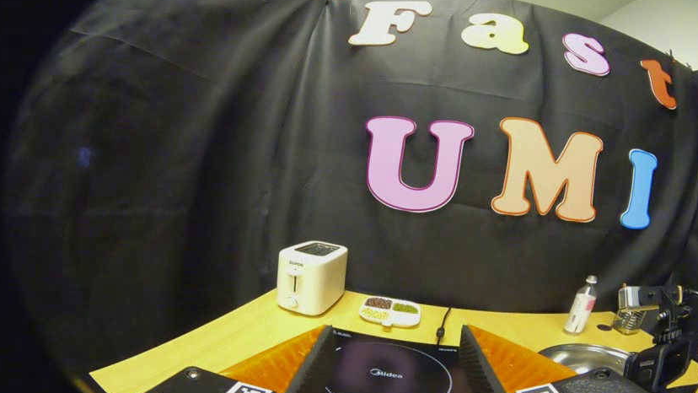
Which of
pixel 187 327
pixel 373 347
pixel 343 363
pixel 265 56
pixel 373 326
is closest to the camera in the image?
pixel 343 363

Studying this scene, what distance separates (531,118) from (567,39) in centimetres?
44.0

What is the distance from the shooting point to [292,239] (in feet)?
2.724

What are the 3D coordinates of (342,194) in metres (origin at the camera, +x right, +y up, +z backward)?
(-0.020, 0.007, -0.801)

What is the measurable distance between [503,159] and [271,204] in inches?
27.58

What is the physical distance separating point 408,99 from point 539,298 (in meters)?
0.785

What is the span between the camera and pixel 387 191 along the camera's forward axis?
0.752 meters

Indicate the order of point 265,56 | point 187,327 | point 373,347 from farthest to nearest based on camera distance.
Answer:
point 265,56
point 187,327
point 373,347

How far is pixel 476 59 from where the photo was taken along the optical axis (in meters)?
0.662

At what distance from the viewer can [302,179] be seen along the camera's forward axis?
33.19 inches

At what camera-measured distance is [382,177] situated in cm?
75.9

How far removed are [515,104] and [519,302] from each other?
65.6cm

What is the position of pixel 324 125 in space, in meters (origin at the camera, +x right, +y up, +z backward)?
(-0.086, 0.257, -0.834)

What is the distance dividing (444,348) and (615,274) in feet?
2.125

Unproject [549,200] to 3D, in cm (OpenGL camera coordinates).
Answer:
(52.7, -0.6, -57.2)

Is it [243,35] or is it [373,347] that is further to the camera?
[243,35]

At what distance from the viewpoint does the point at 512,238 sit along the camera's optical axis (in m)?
0.615

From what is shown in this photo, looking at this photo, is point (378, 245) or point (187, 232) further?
point (378, 245)

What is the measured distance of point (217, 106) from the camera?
2.149 ft

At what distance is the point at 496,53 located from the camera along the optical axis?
0.637 meters

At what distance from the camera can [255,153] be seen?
2.644ft

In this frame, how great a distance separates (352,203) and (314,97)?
43.1cm

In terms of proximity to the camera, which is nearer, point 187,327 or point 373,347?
point 373,347
